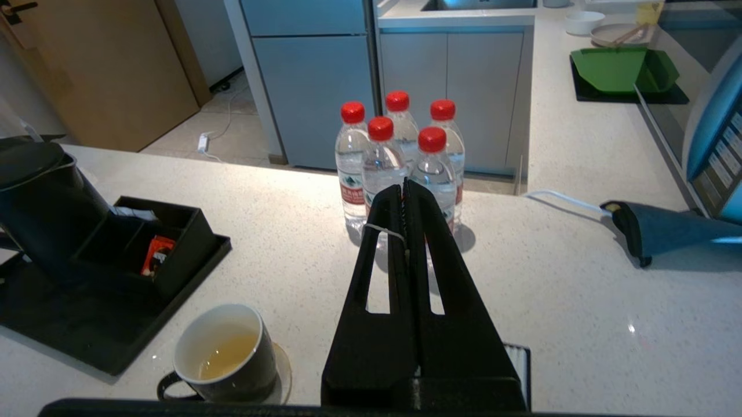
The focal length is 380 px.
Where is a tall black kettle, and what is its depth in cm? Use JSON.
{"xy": [53, 204], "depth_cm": 52.0}
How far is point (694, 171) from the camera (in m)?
0.570
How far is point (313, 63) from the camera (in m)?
1.634
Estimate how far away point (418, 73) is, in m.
1.578
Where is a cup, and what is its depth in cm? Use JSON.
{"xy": [235, 377], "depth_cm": 35.4}
